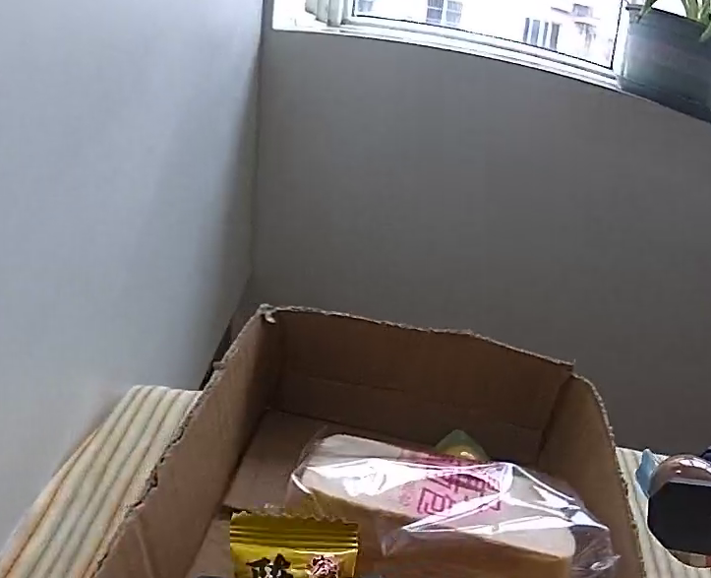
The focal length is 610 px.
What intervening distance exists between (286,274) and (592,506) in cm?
56.7

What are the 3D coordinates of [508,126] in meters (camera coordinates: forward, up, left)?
(0.665, 0.191, -0.175)

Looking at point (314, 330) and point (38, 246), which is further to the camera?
point (314, 330)

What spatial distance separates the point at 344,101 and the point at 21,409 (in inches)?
20.79

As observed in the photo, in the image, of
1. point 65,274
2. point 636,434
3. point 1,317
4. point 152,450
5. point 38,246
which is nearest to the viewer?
point 1,317

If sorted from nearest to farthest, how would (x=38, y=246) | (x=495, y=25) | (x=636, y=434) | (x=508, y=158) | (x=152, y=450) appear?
(x=38, y=246)
(x=152, y=450)
(x=508, y=158)
(x=636, y=434)
(x=495, y=25)

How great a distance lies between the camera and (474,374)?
0.972ft

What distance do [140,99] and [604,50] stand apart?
1.349m

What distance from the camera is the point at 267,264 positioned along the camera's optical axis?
2.453 feet

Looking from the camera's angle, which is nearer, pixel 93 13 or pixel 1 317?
pixel 1 317

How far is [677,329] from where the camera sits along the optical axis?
0.750m

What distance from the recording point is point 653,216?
693mm

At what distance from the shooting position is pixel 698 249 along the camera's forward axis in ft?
2.307

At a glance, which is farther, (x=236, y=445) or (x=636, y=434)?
(x=636, y=434)

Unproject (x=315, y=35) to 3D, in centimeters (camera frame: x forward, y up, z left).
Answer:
(63.5, 28.5, 3.7)

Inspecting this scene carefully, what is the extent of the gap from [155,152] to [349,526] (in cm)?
30.7

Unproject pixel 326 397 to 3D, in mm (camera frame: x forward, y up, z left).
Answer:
(310, -56, 15)

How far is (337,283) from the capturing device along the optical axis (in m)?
0.754

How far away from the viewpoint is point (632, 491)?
29.8 cm

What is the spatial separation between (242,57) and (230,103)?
0.058 meters

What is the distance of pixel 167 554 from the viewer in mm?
193

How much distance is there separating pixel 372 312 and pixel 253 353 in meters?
0.494

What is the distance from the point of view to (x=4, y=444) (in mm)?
208
